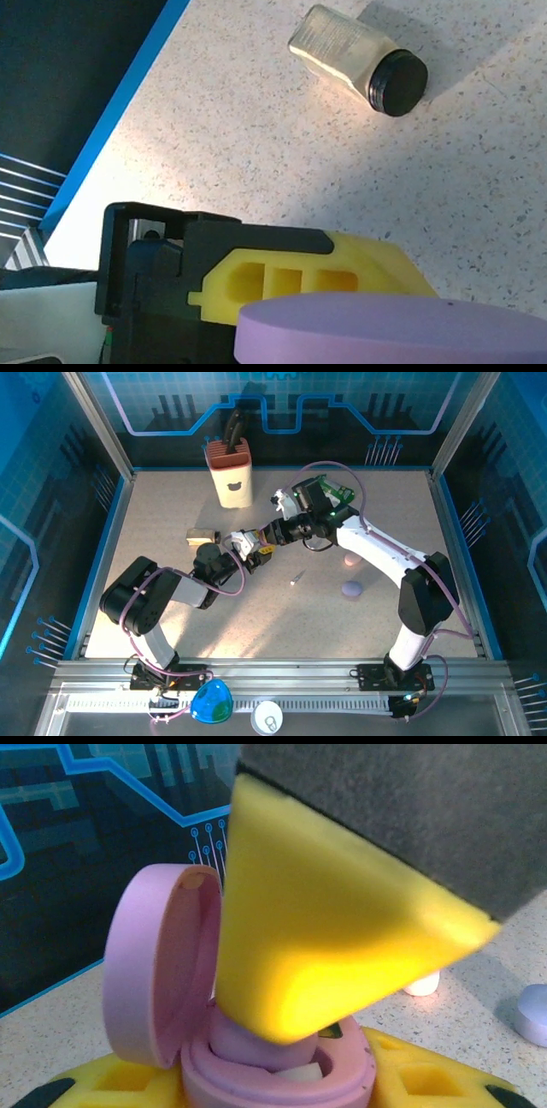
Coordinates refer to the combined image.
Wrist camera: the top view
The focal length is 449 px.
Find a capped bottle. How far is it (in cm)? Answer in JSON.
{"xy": [354, 58], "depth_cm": 29.9}
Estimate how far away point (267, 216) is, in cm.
37.0
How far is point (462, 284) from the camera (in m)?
0.271
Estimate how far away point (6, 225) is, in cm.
59.8
